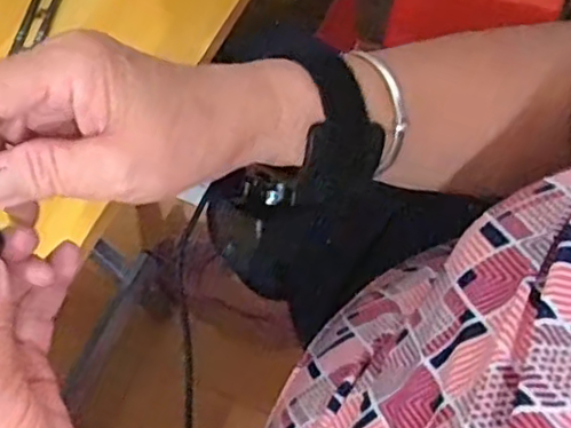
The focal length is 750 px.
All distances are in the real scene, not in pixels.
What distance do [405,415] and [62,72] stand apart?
163 millimetres

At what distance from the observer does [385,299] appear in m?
0.36

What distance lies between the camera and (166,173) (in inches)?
10.33

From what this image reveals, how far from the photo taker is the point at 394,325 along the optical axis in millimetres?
325

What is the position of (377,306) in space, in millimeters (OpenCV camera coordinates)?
(43, 43, 362)

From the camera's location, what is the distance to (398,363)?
277 millimetres

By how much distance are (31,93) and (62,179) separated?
0.03 meters

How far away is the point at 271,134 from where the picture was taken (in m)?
0.29

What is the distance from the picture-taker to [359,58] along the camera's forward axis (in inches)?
12.41

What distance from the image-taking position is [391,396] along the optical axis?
0.27 meters

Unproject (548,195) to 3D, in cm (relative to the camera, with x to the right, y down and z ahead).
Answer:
(9.1, -0.7, 26.2)

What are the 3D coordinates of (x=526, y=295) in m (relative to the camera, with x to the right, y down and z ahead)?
(0.071, 0.024, 0.225)

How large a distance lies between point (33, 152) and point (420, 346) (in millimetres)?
151

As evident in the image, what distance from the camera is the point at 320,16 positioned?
888 millimetres

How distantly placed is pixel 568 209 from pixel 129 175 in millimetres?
144

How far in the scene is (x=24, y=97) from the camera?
0.25 metres
